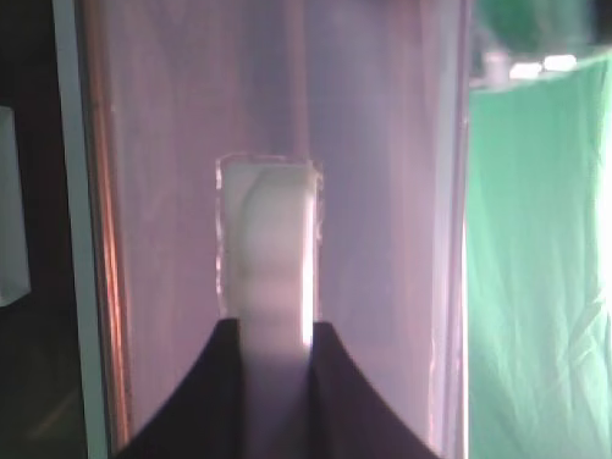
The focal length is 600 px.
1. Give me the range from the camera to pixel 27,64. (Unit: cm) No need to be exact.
Around 29 cm.
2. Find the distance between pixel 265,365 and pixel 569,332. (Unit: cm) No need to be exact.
Around 48 cm.
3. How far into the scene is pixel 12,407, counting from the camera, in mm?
Around 322 mm.
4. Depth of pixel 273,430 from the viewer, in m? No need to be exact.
Around 0.10 m.
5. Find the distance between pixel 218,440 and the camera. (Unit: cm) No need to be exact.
Around 8 cm.
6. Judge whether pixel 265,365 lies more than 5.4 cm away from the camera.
Yes.
